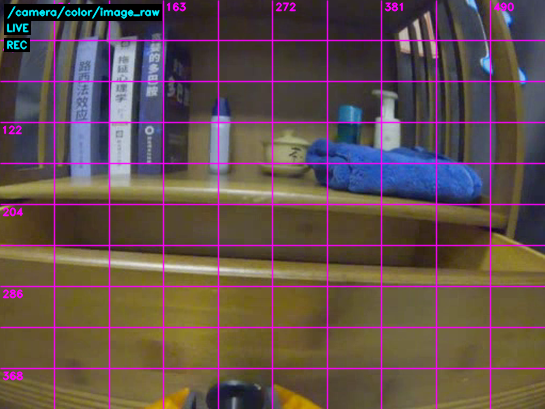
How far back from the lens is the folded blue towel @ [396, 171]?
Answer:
34.4cm
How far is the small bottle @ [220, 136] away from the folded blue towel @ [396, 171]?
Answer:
29.6cm
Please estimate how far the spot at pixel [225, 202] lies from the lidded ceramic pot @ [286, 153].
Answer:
26.1cm
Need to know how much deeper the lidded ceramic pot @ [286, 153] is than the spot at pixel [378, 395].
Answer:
39.0cm
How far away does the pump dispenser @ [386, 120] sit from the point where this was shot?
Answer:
56.0cm
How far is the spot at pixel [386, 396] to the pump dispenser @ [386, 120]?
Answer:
51.7cm
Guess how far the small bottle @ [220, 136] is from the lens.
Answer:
53.9cm
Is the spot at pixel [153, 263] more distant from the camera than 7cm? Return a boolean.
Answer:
true
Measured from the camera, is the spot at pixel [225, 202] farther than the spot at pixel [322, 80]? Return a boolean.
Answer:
false
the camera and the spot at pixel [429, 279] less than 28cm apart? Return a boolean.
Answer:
true
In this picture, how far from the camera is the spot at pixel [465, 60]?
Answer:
38.4cm
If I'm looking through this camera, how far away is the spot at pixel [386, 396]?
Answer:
14.3cm
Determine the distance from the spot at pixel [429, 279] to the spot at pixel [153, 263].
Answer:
12.0cm
